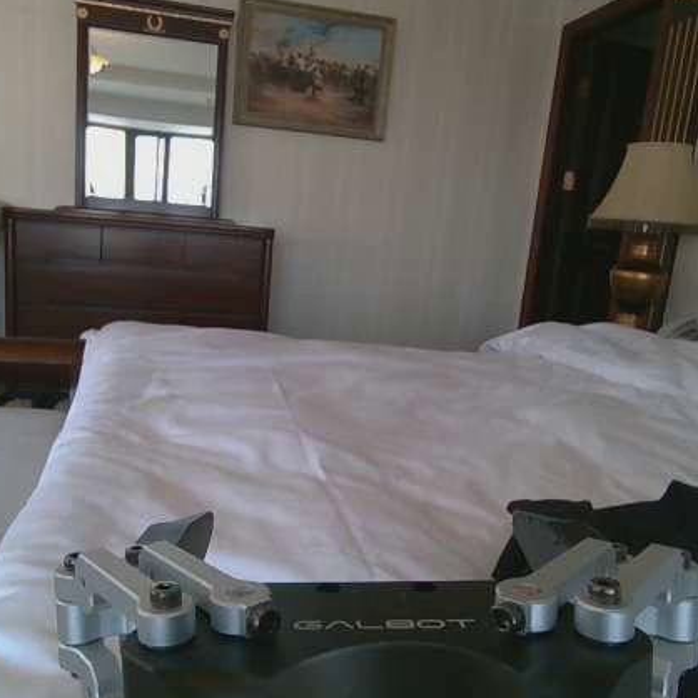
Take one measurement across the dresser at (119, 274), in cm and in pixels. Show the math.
Physical span ≈ 111.2 cm
Edges: (7, 271), (269, 278)
Apparent span = √((269 - 7)² + (278 - 271)²) = 262 px
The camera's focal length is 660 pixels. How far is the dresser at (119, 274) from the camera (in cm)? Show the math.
Distance = focal length × physical span / apparent span = 660 × 111.2 / 262 = 280.1 cm
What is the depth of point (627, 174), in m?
2.439
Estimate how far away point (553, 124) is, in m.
3.520
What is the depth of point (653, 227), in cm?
243.2
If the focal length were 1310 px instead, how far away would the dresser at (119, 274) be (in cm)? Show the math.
Distance = focal length × physical span / apparent span = 1310 × 111.2 / 262 = 556.0 cm
